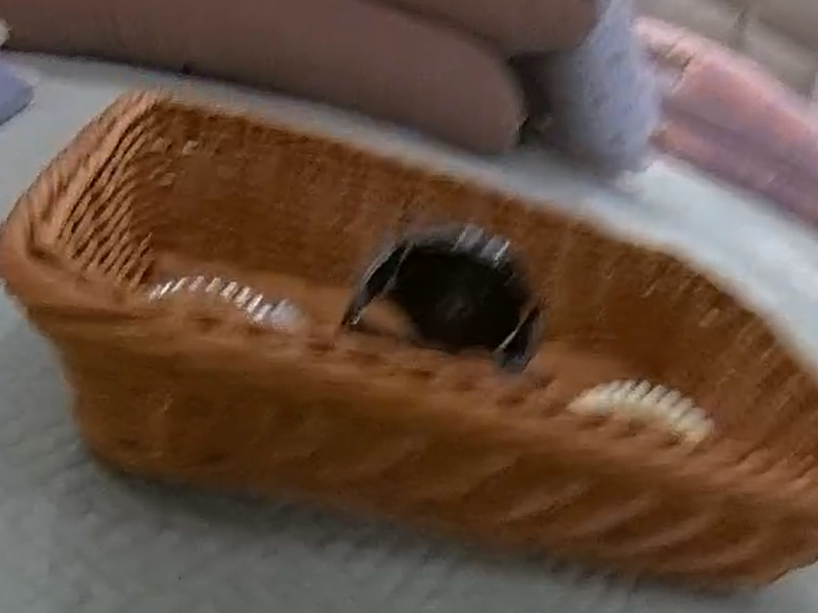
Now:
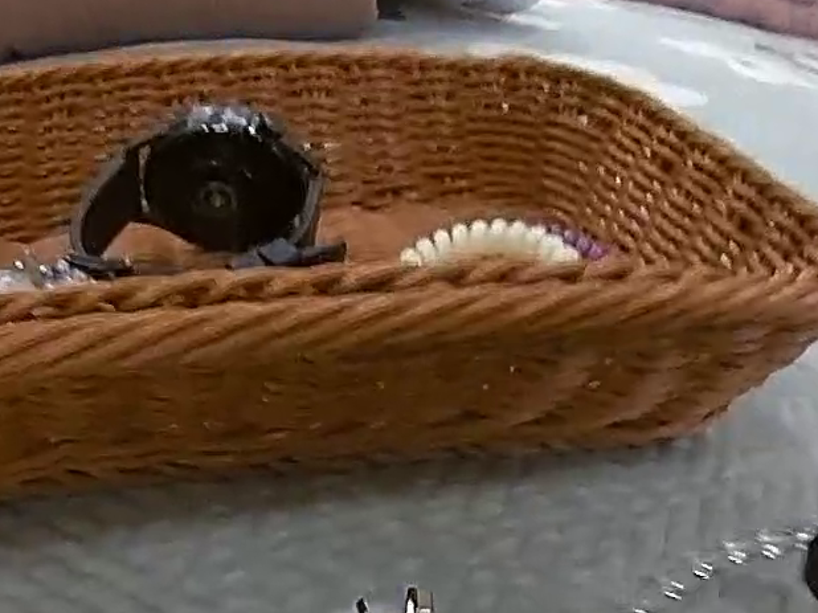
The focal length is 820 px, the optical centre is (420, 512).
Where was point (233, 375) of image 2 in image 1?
[496, 460]
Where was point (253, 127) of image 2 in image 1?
[499, 262]
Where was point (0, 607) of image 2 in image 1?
[248, 578]
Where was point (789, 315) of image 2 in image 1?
out of view
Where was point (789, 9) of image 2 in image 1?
out of view
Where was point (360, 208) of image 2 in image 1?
hidden
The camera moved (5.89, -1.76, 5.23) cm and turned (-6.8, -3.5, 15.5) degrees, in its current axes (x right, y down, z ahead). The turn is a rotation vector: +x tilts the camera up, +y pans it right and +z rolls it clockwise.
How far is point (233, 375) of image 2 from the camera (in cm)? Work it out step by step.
Match in image 1: (496, 460)
Lens distortion: small
Without the rotation = (496, 460) rotated by (6.8, 3.5, -15.5) degrees = (518, 336)
Shift in x = 518 - 233 = 285 px
Pixels from centre = 518 - 420 = 98 px
Depth = (focal length · move right - pixels from centre · move ahead) / shift = (820 · 5.89 - 98 · 5.23) / 285 = (4829.8 - 512.54) / 285 = 4317.26 / 285 = 15.1 cm
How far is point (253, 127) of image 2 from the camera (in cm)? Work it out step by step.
Match in image 1: (499, 262)
Lens distortion: too large to triangulate
Depth by eye ≈ 19.0 cm
